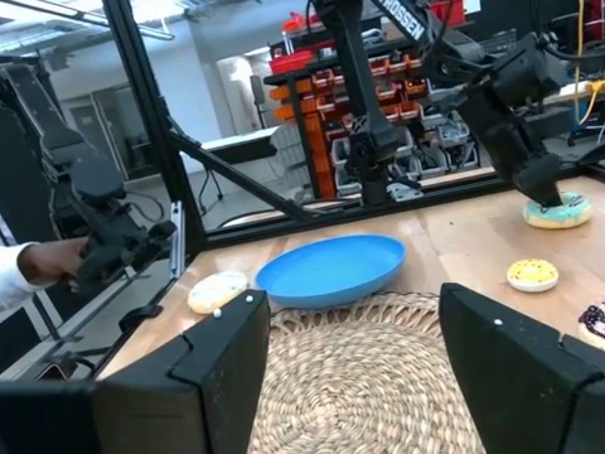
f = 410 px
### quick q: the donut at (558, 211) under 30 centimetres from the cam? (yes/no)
No.

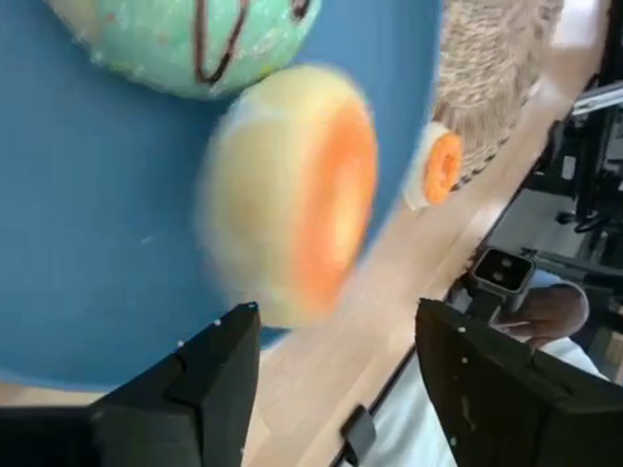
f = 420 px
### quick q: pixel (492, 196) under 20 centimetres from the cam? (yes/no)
No.

